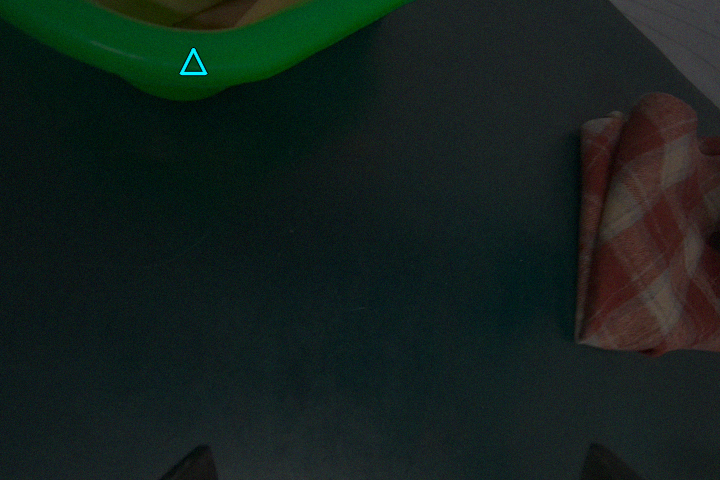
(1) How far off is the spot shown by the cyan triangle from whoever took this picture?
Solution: 11.7 cm.
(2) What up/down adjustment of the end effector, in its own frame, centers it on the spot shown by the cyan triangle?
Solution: 8.7 cm up.
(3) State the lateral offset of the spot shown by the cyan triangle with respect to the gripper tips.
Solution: 6.3 cm to the left.
